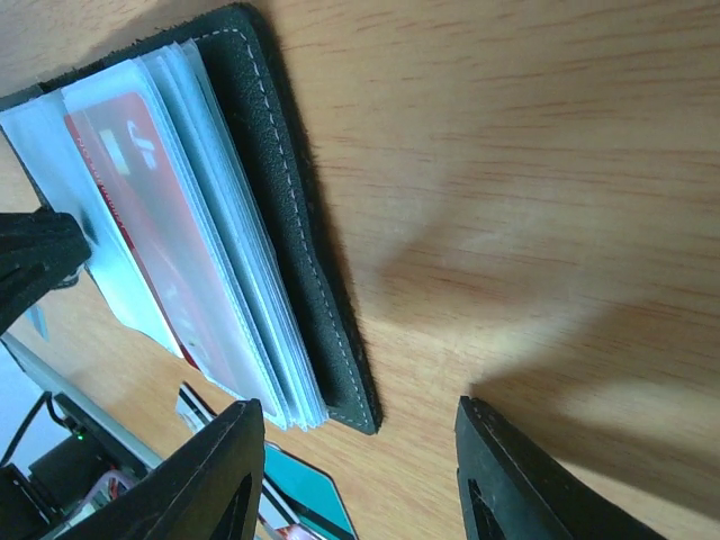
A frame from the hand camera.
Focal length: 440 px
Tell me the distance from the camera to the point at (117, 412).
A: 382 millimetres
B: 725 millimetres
A
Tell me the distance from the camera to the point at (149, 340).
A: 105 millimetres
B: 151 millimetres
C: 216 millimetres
C
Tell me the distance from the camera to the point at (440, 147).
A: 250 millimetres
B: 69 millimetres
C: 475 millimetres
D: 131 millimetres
B
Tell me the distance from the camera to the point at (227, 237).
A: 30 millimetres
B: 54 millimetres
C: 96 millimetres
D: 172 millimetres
C
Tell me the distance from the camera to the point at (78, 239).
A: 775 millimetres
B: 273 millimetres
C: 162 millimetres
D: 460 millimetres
C
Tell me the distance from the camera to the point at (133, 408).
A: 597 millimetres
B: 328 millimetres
B
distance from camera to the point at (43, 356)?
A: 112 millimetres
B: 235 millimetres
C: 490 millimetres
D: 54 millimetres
C
